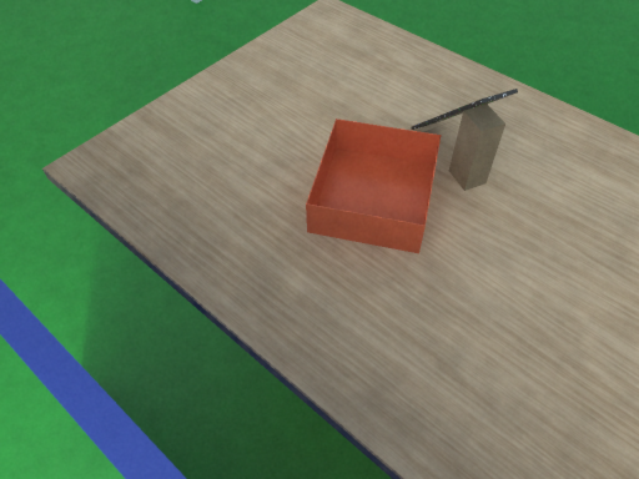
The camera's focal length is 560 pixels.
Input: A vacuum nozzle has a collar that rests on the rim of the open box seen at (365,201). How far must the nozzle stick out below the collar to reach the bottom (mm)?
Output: 66
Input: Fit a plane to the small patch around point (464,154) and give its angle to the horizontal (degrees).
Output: 90
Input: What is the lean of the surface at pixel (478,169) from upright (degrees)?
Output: 0
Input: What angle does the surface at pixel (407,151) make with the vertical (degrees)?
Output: 0
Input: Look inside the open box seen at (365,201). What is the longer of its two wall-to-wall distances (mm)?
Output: 195
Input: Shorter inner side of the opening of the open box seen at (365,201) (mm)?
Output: 175
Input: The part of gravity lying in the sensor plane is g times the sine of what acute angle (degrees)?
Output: 37
